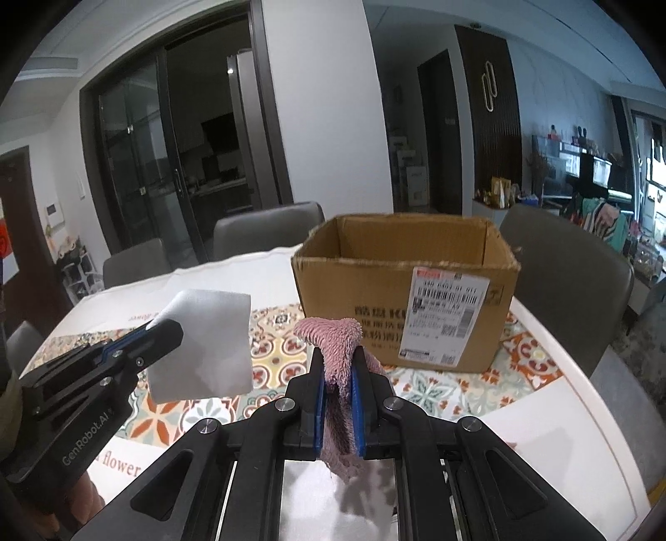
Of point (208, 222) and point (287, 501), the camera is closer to point (287, 501).
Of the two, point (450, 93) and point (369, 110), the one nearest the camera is point (369, 110).
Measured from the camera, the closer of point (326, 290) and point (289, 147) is point (326, 290).
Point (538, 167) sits 1.9 m from the camera.
